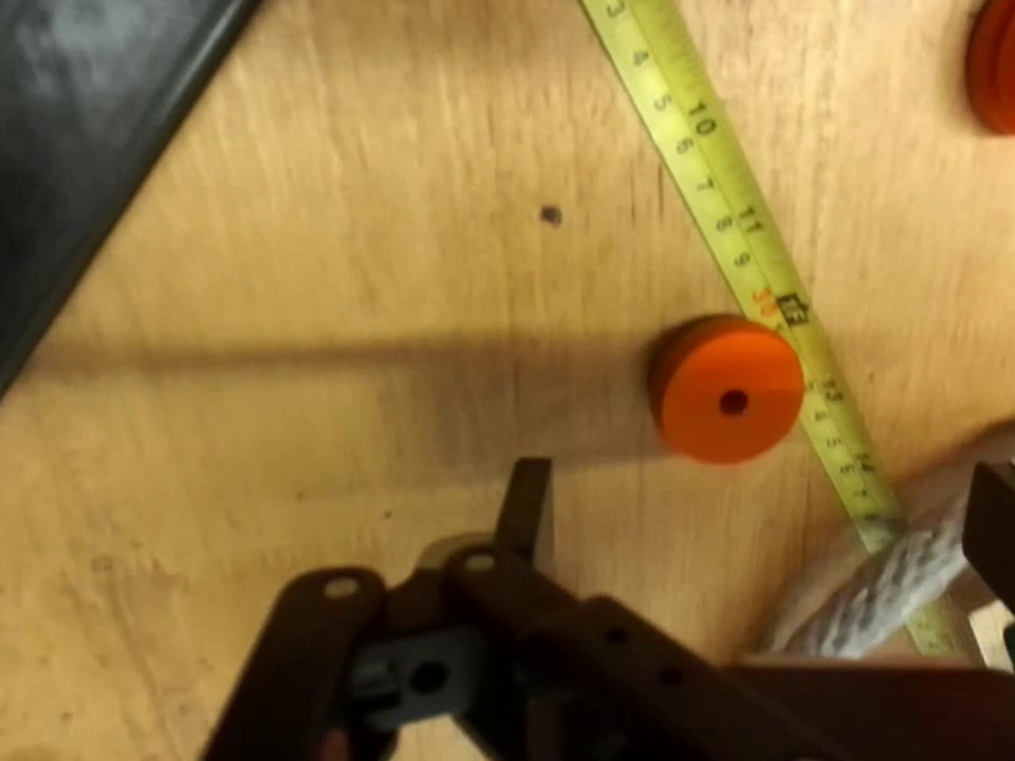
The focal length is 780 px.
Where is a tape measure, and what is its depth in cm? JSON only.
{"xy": [672, 119], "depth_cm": 15.7}
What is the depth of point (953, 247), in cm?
18.4
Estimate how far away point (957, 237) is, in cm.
18.3
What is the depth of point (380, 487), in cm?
18.2
